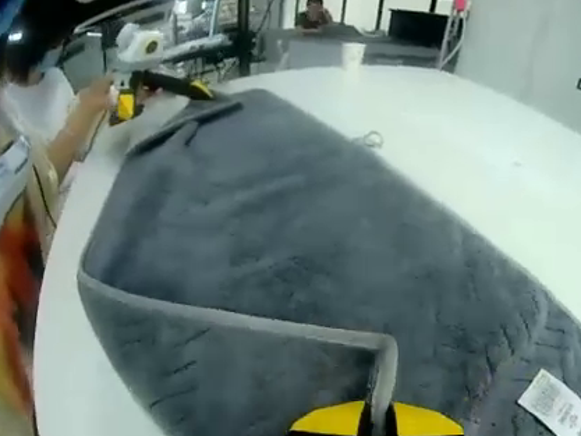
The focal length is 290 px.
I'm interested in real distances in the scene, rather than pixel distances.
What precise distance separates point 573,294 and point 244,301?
253 mm

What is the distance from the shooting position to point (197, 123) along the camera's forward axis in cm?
43.3

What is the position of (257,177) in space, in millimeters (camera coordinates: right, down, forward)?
(-34, -40, 293)

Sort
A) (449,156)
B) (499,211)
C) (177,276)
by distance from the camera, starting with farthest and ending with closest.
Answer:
1. (449,156)
2. (499,211)
3. (177,276)

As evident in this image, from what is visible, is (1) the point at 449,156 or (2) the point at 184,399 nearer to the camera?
(2) the point at 184,399

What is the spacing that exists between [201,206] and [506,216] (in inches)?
11.35

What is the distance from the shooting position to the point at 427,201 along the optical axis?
0.806ft

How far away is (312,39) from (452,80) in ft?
6.997

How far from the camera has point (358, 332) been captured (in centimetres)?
15.1

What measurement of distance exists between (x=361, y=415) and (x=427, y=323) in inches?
3.33

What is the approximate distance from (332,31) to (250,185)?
283.8 centimetres

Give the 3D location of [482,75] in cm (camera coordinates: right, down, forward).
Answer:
(159.3, -139.6, 205.0)

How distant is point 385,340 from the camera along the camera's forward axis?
0.143 m

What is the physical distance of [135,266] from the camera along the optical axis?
0.211 metres

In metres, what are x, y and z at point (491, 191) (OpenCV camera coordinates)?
(0.211, -0.037, 0.266)

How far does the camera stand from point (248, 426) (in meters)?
0.115

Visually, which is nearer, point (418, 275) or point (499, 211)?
point (418, 275)

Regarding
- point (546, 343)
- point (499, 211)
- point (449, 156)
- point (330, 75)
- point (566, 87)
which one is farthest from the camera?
point (566, 87)

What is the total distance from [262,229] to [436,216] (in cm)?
14.4

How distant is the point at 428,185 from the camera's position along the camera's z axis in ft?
0.898

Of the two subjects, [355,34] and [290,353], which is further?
[355,34]

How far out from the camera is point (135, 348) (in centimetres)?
15.3

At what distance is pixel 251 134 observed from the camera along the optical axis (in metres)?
0.389
